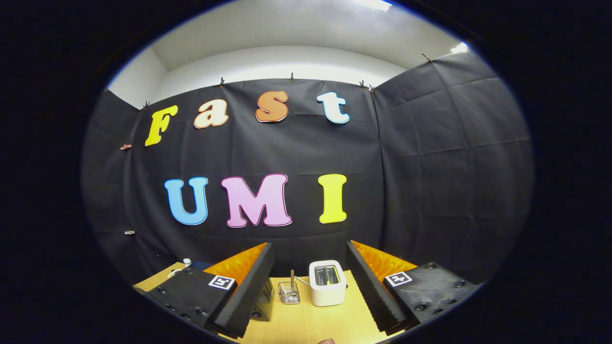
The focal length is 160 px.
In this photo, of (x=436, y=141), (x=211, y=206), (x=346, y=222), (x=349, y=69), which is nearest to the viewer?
(x=436, y=141)

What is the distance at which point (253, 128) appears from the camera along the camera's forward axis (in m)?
0.78

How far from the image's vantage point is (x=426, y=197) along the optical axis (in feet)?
2.11

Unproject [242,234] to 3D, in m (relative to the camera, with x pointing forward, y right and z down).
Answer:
(0.723, -0.358, 0.342)

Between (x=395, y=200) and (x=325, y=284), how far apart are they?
67.1 centimetres

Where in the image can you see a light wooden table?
(311, 325)

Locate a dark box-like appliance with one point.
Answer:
[264, 302]

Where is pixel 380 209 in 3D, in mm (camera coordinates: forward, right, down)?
(880, 428, 216)

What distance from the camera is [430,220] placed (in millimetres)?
602

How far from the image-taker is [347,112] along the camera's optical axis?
90.9 cm

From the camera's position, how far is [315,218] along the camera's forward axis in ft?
2.61

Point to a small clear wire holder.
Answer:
(289, 293)

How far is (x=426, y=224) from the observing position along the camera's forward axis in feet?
2.04

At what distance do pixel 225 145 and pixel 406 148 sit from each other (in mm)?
1000

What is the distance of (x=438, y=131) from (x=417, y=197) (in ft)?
1.38

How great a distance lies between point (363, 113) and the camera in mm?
937

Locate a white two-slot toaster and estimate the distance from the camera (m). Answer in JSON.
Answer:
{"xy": [328, 282], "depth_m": 0.403}

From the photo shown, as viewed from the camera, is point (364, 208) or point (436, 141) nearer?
point (436, 141)

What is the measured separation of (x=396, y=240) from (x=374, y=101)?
3.585 feet

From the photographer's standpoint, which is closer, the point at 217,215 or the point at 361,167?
the point at 217,215

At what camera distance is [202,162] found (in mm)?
702
